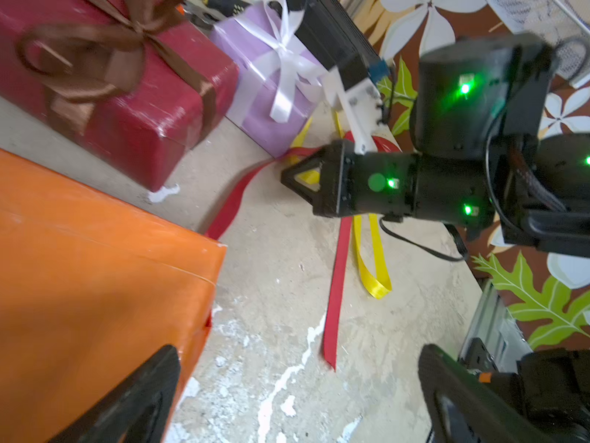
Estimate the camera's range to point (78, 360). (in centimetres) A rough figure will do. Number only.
11
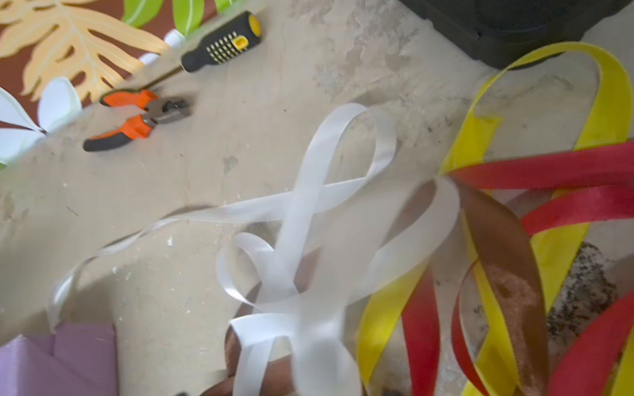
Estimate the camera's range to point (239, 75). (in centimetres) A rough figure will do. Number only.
33
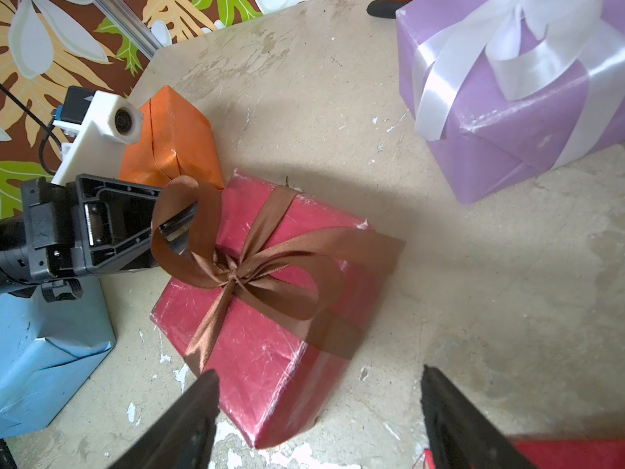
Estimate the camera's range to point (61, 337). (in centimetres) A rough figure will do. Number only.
28
